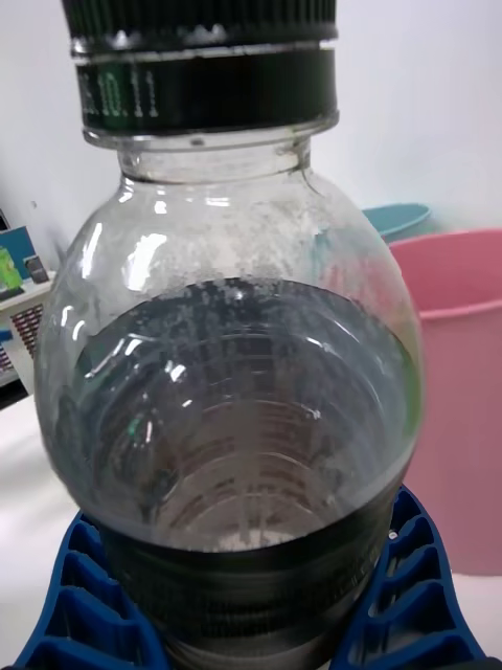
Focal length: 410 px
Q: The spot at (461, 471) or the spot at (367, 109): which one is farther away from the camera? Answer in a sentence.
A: I'd go with the spot at (367, 109).
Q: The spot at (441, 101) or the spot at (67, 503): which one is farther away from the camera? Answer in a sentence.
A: I'd go with the spot at (67, 503).
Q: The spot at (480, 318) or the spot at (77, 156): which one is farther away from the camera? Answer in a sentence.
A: I'd go with the spot at (77, 156).
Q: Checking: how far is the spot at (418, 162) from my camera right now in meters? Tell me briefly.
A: 0.482 m or so.
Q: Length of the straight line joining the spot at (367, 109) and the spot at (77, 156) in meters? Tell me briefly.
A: Close to 1.102 m.
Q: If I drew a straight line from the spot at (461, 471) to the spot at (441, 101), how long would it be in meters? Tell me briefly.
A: ~0.385 m
